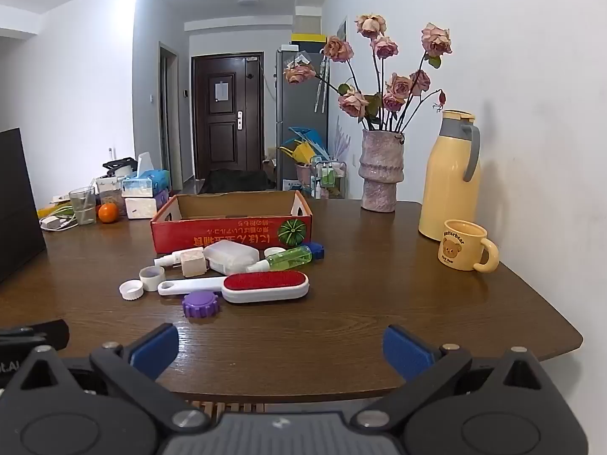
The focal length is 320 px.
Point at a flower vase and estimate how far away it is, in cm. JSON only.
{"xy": [380, 169], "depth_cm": 83.5}
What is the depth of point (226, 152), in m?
4.98
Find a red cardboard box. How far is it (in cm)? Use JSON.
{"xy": [251, 219], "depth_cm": 60.9}
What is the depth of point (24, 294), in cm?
45.4
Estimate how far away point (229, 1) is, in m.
3.18
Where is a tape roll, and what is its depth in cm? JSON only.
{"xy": [150, 276], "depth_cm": 51.7}
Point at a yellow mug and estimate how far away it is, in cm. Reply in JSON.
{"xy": [465, 239], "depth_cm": 52.8}
